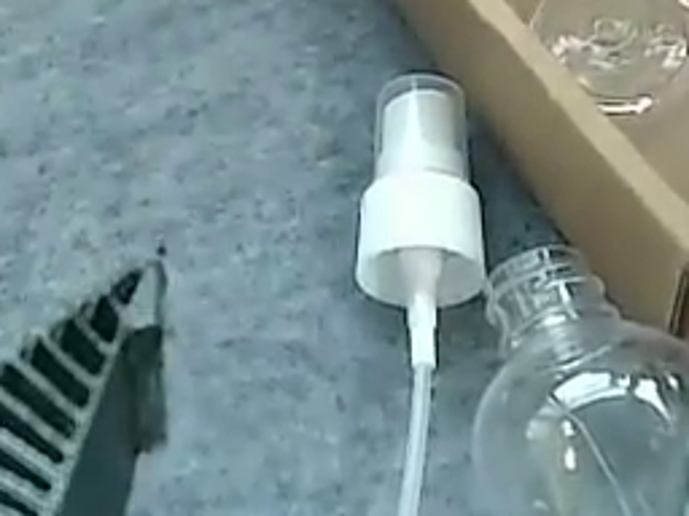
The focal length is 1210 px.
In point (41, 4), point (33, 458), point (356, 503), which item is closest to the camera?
point (33, 458)

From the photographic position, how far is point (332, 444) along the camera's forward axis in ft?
0.731

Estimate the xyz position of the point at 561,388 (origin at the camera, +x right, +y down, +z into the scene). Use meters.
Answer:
(0.037, 0.022, 0.221)

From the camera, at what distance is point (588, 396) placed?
22.0cm

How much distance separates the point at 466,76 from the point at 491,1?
0.092 ft

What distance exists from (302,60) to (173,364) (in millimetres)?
74

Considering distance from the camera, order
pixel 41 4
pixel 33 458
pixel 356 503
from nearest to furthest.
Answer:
pixel 33 458, pixel 356 503, pixel 41 4

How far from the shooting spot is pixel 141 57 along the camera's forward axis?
27.0 centimetres

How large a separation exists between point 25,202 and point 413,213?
3.39 inches

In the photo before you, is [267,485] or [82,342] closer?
[82,342]

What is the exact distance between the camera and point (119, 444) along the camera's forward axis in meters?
0.120

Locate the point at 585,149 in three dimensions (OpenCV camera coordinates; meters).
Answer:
(0.038, -0.018, 0.200)

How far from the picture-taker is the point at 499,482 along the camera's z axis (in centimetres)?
21.7

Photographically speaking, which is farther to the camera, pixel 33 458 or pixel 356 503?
pixel 356 503

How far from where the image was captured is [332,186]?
24.8 centimetres

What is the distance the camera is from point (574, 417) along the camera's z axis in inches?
8.67

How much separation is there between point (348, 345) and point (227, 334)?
0.023 meters

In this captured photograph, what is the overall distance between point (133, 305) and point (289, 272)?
0.375 ft

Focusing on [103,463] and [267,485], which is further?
[267,485]

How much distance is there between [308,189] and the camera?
0.814ft

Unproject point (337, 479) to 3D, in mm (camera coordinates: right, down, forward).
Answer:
(-2, 38, 219)

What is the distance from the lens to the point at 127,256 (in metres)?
0.245

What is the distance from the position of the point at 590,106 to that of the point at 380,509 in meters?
0.077
